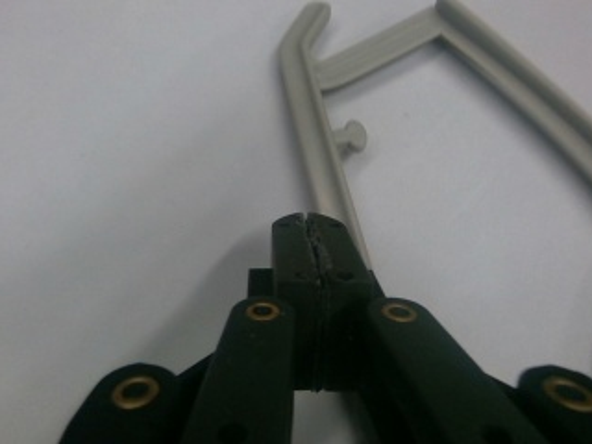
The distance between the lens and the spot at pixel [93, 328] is four inches.
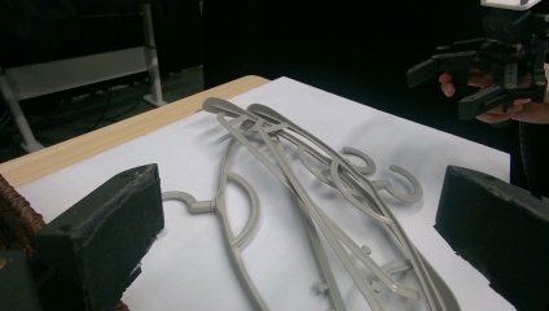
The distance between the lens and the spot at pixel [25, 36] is fifty-three inches.
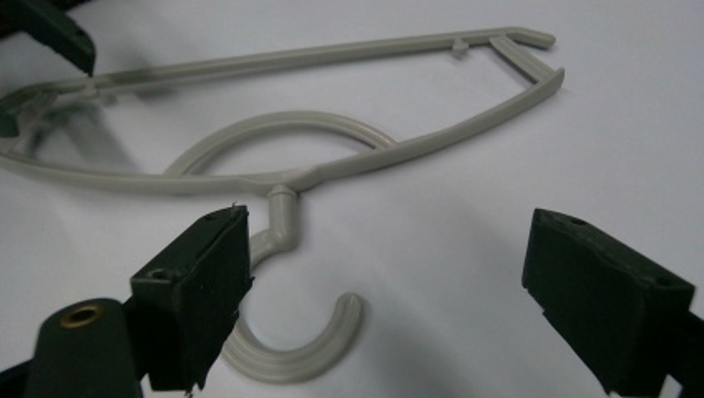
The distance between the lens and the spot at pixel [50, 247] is seven inches.
